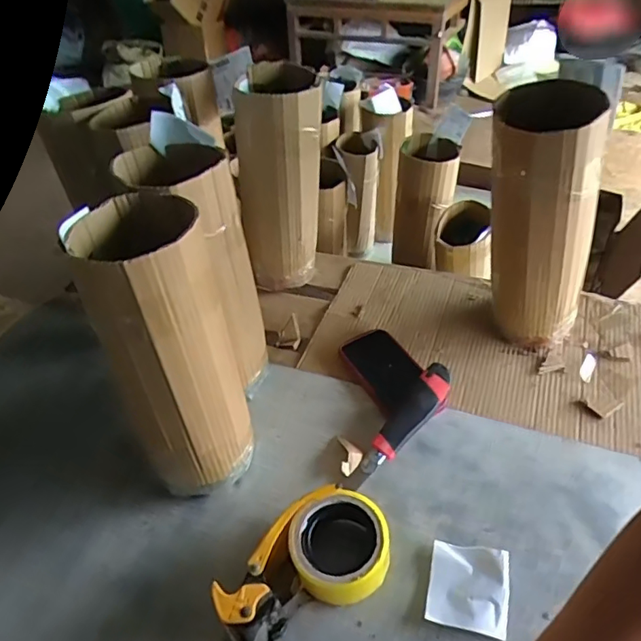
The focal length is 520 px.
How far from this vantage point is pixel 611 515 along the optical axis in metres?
0.528

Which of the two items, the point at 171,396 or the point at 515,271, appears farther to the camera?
the point at 515,271

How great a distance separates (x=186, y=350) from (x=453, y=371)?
37.4cm

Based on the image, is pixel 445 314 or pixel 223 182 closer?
pixel 223 182

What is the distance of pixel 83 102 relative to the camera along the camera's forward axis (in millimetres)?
717

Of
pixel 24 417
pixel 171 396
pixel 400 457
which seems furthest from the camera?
pixel 24 417

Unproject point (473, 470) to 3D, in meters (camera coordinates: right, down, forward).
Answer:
(0.171, 0.168, 0.580)

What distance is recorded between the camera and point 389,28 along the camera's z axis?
257.6 cm

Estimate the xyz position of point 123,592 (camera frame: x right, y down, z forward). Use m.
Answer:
(-0.197, 0.273, 0.521)

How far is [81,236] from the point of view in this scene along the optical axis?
44.8 cm

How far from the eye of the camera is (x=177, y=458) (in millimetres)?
532

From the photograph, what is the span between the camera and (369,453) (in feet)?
1.951

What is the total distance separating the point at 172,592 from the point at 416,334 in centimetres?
43.6

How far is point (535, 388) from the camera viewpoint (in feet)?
2.129

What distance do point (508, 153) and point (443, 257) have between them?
1.716ft

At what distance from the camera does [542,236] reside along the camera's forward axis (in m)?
0.561

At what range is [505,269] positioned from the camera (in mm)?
660

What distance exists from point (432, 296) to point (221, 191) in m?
0.412

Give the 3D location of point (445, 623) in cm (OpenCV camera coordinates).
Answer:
(11.3, 27.4, 47.0)

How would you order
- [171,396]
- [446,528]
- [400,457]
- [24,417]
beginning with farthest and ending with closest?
[24,417], [400,457], [446,528], [171,396]

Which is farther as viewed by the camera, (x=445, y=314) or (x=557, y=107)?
(x=445, y=314)

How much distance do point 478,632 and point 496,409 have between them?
0.827 feet

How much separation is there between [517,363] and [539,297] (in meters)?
0.099
